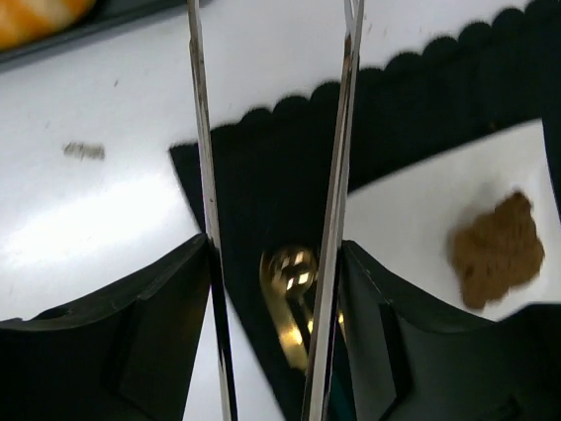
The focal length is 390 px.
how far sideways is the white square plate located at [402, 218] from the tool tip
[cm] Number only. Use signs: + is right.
10.4
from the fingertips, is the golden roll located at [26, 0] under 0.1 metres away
No.
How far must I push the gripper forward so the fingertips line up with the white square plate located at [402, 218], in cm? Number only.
12.4
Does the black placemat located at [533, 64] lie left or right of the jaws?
right
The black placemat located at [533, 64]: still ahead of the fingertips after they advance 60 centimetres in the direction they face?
No.
